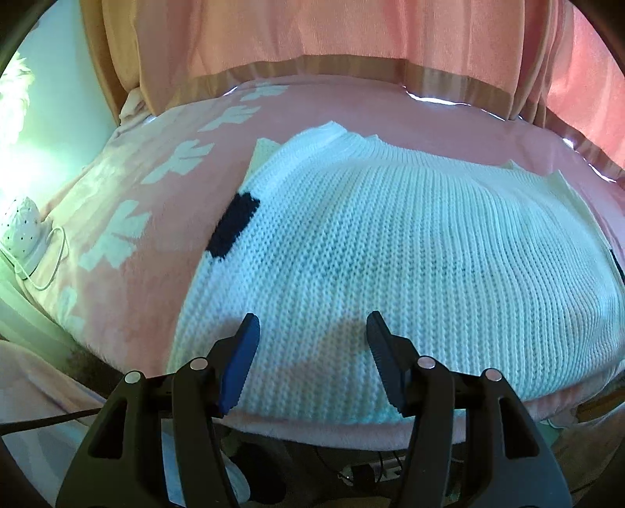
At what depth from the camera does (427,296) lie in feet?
0.398

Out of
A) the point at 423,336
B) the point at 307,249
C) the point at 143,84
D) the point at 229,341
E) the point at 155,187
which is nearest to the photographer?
the point at 229,341

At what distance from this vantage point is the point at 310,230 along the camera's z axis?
0.485 feet

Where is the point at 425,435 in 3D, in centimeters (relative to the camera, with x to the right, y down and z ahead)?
(2.9, 4.5, 4.2)

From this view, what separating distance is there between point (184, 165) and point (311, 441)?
0.338 metres

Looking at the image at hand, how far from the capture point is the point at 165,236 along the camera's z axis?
20.7cm

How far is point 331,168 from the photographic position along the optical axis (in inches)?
7.28

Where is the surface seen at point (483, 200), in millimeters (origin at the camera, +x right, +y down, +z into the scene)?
(139, -45, 155)

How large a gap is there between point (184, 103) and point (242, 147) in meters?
0.352

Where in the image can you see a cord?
(63, 243)

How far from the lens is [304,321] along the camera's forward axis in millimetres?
123

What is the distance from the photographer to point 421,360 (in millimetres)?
72

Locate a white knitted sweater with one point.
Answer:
(391, 250)

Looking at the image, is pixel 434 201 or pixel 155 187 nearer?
pixel 434 201

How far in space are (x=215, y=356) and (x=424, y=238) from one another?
0.132 m

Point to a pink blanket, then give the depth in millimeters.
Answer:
[149, 250], 200 millimeters

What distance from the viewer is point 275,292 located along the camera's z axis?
13.1cm

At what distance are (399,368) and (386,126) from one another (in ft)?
1.090

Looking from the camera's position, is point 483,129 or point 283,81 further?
point 283,81

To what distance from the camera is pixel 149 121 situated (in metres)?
0.436
